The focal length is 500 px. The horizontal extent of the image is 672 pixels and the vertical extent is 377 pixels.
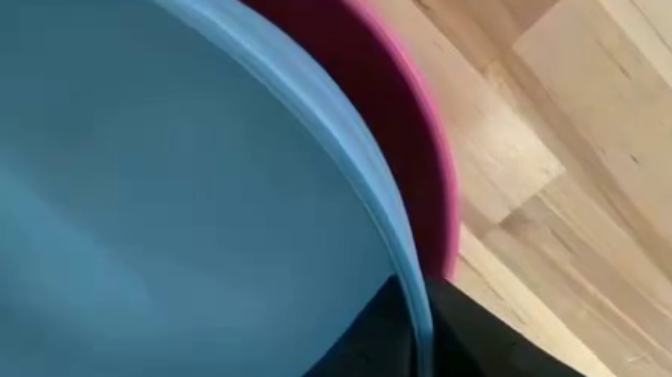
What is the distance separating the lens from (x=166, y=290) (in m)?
0.130

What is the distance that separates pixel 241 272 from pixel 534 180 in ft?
0.401

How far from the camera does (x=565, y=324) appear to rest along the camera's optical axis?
208mm

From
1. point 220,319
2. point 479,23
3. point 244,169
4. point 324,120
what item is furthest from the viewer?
point 479,23

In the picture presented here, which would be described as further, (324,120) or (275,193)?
(275,193)

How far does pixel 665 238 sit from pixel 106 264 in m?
0.196

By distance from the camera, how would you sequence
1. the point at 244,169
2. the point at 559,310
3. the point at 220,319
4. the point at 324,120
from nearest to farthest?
the point at 324,120
the point at 244,169
the point at 220,319
the point at 559,310

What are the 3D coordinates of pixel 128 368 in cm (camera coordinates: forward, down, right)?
(13.8, 4.9, -5.7)

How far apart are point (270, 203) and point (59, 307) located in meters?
0.071

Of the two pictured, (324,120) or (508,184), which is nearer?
(324,120)

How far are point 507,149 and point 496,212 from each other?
0.026m

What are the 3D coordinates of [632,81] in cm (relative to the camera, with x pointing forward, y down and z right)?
(16.9, -3.8, 10.5)

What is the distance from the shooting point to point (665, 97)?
0.553 feet

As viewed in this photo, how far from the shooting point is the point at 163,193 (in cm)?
11.8

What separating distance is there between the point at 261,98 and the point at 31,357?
103 mm

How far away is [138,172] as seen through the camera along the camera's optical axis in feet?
0.381

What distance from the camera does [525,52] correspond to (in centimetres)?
17.3

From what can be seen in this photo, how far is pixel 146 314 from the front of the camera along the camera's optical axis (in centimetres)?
13.4

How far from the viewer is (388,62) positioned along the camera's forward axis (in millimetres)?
177

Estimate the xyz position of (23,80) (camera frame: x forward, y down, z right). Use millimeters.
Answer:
(109, -22, -65)

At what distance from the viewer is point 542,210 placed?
192 mm

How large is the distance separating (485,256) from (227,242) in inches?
4.85

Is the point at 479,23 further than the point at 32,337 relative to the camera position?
Yes
